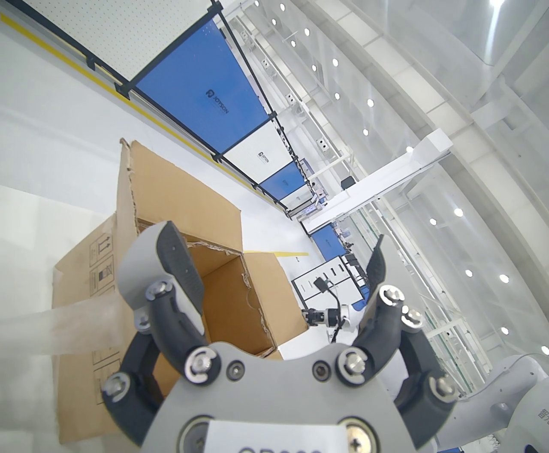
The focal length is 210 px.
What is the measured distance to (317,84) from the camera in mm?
7162

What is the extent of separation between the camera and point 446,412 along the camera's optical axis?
56mm

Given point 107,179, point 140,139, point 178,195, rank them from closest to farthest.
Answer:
point 178,195 → point 107,179 → point 140,139

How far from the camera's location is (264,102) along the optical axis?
8.606ft

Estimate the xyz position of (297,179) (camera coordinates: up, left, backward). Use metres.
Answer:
(1.082, -0.431, -4.678)

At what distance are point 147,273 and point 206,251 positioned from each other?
0.371 meters

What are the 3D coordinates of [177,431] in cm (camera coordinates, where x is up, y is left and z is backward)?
(-5.2, 2.6, -4.9)

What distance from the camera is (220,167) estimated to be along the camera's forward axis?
3.098m

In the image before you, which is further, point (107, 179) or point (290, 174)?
point (290, 174)

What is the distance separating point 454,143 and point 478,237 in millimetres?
2521

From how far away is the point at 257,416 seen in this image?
0.051m

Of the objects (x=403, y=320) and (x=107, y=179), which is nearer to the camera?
(x=403, y=320)

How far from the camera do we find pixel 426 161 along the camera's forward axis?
15.516 ft

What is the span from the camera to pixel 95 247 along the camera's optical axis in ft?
0.825

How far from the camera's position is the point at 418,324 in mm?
77

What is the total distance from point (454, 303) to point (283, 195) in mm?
6070

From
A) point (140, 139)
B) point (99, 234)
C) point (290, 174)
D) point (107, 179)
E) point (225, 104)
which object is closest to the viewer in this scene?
point (99, 234)

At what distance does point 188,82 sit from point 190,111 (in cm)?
32.2

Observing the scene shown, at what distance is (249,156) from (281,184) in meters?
1.355

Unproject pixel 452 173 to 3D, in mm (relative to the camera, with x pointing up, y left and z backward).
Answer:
(1347, -4413, -4998)

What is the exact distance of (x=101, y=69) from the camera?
5.597 ft

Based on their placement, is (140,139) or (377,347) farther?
(140,139)

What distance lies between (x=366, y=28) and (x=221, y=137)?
18.272 ft
